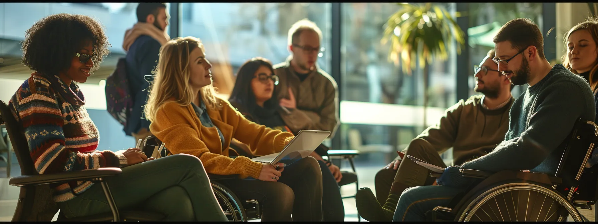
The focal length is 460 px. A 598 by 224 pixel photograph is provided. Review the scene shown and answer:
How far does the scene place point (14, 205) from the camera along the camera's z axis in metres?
3.19

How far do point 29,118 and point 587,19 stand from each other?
277 cm

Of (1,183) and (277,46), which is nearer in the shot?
(1,183)

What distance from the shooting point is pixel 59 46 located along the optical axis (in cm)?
169

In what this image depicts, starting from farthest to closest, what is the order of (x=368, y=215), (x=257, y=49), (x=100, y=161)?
(x=257, y=49), (x=368, y=215), (x=100, y=161)

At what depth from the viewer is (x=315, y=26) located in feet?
12.5

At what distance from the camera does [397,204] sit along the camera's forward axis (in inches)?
76.1

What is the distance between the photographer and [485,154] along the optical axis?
8.23 feet

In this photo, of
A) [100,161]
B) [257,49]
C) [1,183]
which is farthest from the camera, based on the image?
[257,49]

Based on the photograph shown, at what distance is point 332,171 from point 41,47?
67.6 inches

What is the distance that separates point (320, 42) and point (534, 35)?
1992mm

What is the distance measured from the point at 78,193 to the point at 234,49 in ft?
9.89

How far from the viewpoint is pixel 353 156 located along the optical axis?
298 cm

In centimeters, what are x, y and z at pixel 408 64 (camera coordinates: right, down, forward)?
(123, -53, 516)

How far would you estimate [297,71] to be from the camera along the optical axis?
145 inches

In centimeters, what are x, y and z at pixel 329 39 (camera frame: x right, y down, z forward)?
(33, -79, 505)

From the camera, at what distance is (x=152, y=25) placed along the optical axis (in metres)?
3.22

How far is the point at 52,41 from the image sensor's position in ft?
5.51

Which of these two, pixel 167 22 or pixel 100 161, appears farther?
pixel 167 22

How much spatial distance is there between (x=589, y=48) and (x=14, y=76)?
11.5ft

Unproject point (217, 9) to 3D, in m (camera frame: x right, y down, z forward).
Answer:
(-0.78, -0.98, 4.42)

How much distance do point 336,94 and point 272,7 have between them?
5.27ft
